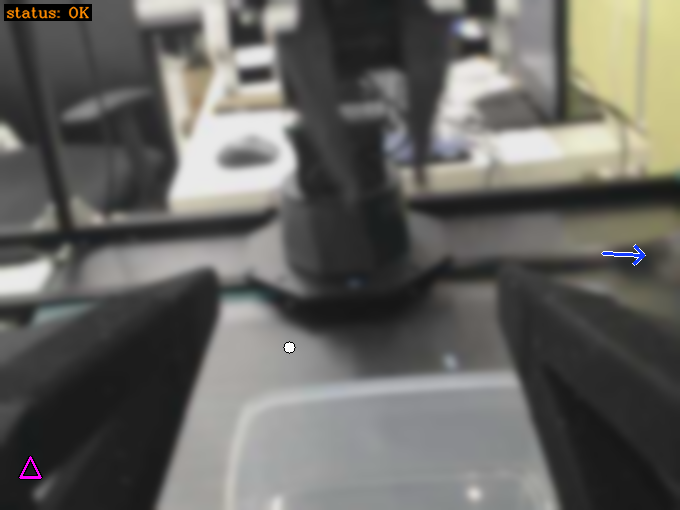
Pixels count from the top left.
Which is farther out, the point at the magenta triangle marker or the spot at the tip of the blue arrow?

the spot at the tip of the blue arrow

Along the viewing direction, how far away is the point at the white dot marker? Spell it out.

seventy-three centimetres

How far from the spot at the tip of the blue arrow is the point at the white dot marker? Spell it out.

thirty-three centimetres

